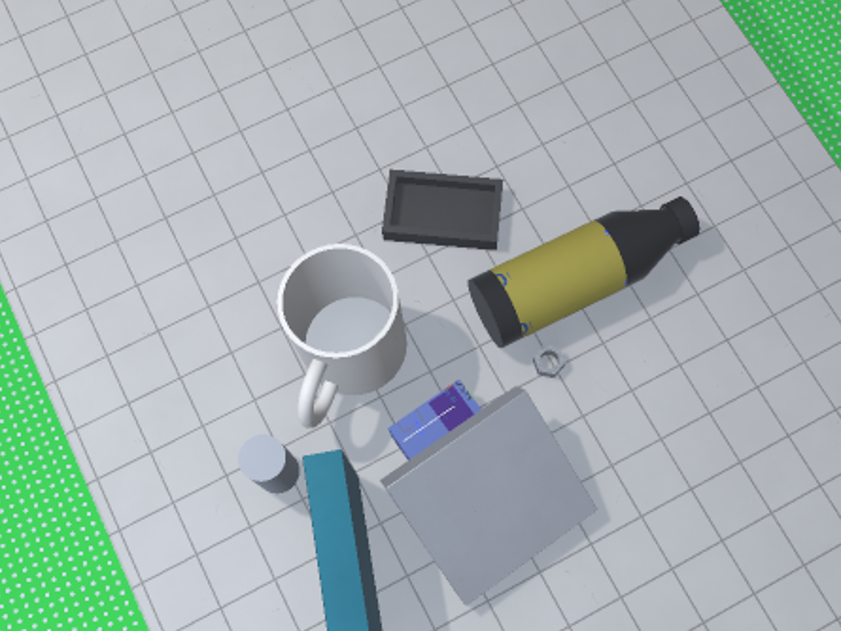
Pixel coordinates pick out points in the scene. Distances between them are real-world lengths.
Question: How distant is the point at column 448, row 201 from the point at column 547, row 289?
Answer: approximately 12 centimetres

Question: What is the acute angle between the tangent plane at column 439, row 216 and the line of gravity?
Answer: approximately 90°

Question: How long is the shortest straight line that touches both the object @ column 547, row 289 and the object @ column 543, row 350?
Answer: approximately 1 centimetre

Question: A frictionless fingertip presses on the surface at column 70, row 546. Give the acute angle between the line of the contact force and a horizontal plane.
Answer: approximately 90°

